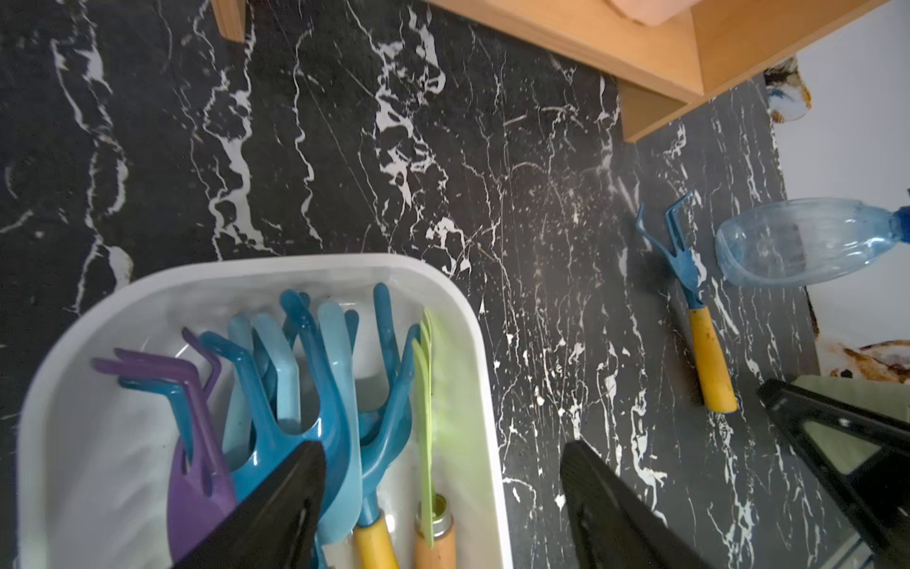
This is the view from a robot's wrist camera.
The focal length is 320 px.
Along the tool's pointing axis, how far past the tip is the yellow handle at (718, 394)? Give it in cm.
Close to 16.4 cm.
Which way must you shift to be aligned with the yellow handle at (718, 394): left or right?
That's right.
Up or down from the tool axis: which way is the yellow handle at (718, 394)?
Go down.
